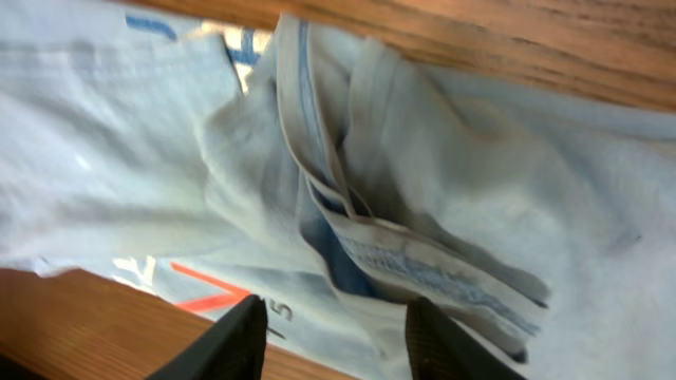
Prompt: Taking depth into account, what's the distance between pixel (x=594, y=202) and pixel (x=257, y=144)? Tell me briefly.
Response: It's about 5.8 inches.

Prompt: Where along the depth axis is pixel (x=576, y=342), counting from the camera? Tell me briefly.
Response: 6.3 inches from the camera.

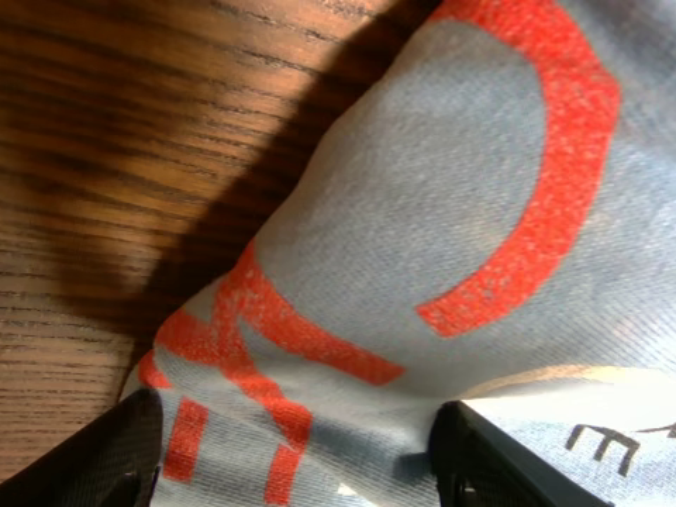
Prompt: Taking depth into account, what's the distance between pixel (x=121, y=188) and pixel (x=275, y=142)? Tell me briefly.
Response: It's about 1.2 inches.

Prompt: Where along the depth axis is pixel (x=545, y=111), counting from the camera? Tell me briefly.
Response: 3.1 inches from the camera.

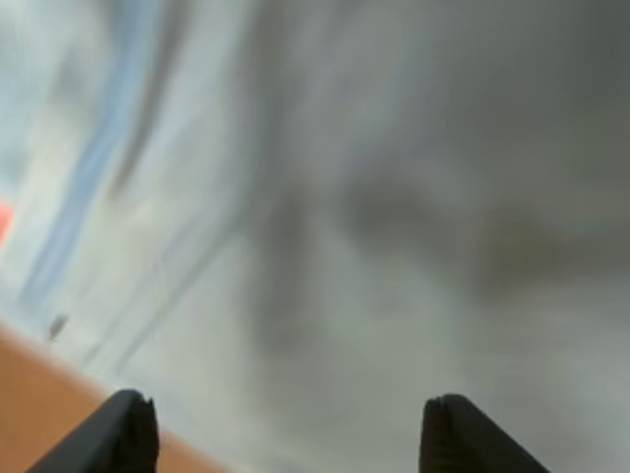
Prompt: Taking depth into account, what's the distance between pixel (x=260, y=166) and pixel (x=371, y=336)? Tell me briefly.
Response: It's about 1.8 inches.

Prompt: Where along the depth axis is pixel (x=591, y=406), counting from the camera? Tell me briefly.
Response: 6.2 inches from the camera.

